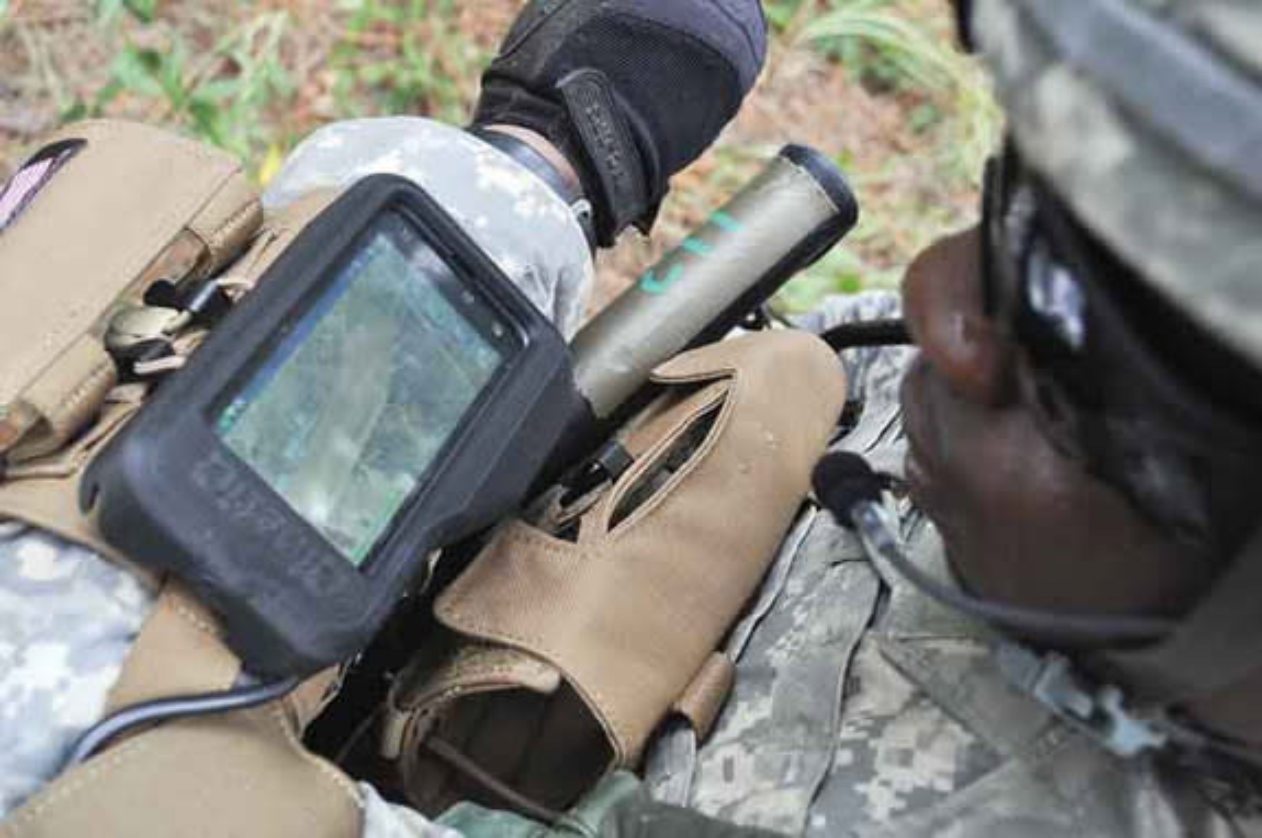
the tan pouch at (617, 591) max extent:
0.20 meters
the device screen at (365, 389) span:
0.08 meters
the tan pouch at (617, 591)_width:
0.09 meters
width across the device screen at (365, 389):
0.06 meters
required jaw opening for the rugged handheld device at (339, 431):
0.09 meters
